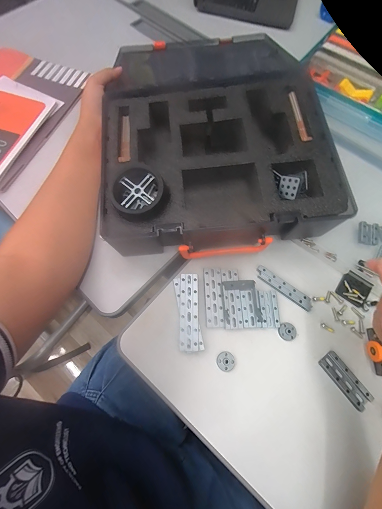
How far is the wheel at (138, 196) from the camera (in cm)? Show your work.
Edge pixels: (137, 166), (137, 219)
Actual span ≈ 6.4 cm
Apparent span = 219 − 166 = 53 px
Focal length ≈ 230 px
Distance = focal length × actual span ÷ apparent span = 230 × 6.4 ÷ 53 = 27.8 cm
